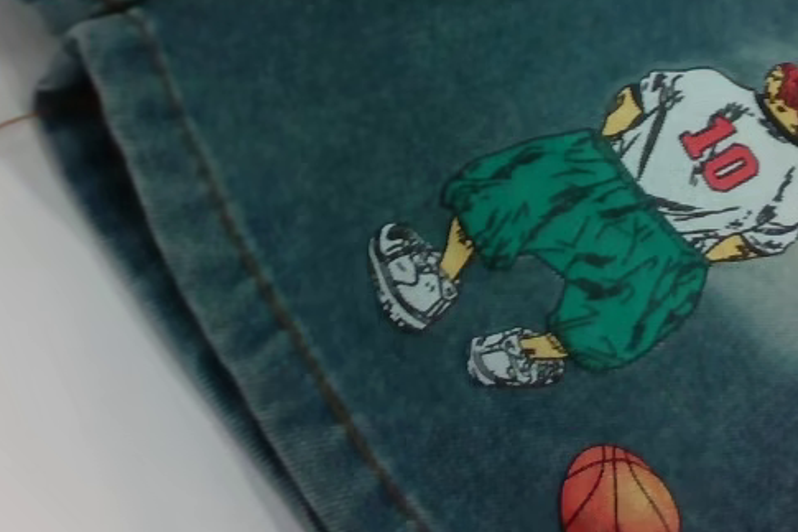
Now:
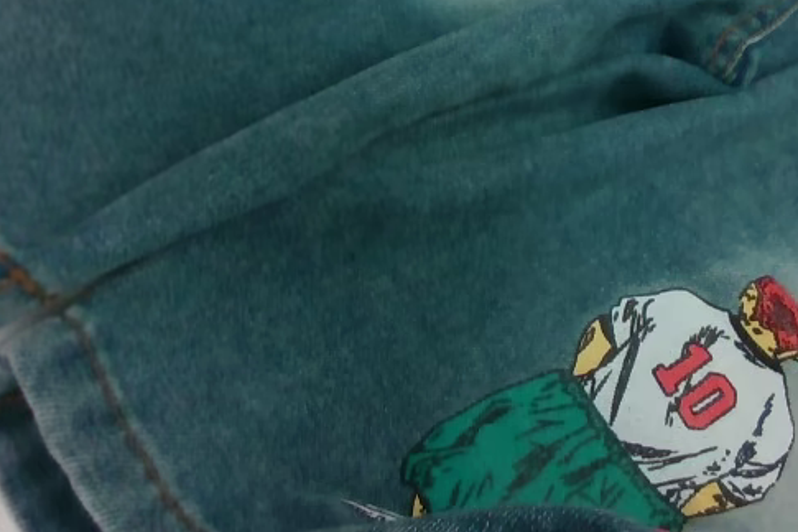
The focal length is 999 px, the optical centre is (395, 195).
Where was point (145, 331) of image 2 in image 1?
[200, 47]
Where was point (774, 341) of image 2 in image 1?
[797, 119]
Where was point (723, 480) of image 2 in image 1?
[745, 234]
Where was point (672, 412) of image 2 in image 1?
[696, 174]
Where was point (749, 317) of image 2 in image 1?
[774, 95]
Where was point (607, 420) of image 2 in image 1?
[635, 176]
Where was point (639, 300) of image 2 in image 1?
[668, 74]
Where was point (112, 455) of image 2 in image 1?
[169, 147]
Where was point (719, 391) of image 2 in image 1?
[743, 160]
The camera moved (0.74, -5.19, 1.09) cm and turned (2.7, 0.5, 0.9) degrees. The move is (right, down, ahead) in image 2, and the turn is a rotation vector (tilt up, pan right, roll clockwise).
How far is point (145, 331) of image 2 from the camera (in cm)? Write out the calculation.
Match in image 1: (200, 47)
Lens distortion: small
With the camera's turn undone = (200, 47) rotated by (-2.7, -0.5, -0.9) degrees = (190, 98)
Parallax in y = 98 - 331 = -233 px
Pixels from centre = 98 - 195 = -97 px
Depth = (focal length × move down - pixels from centre × move ahead) / parallax = (999 × (-5.19) - (-97) × 1.09) / (-233) = (-5184.81 - (-105.73)) / (-233) = -5079.08 / (-233) = 21.8 cm
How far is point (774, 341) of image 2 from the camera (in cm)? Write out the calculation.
Match in image 1: (797, 119)
Lens distortion: small
With the camera's turn undone = (797, 119) rotated by (-2.7, -0.5, -0.9) degrees = (785, 160)
Parallax in y = 160 - 341 = -181 px
Pixels from centre = 160 - 195 = -35 px
Depth = (focal length × move down - pixels from centre × move ahead) / parallax = (999 × (-5.19) - (-35) × 1.09) / (-181) = (-5184.81 - (-38.15)) / (-181) = -5146.66 / (-181) = 28.4 cm
